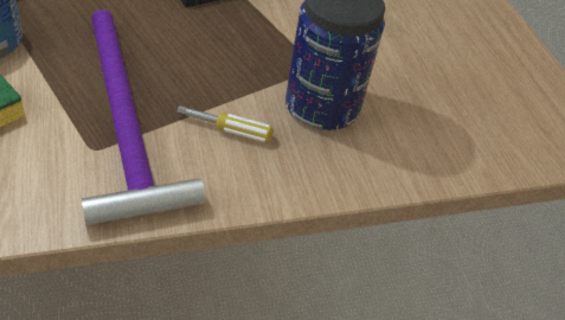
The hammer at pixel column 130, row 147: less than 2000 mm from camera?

yes

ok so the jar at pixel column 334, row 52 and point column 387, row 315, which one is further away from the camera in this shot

point column 387, row 315

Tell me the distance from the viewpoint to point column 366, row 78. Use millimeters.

696

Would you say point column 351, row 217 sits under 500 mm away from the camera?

no

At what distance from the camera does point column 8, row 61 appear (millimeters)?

751

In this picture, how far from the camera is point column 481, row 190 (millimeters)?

705

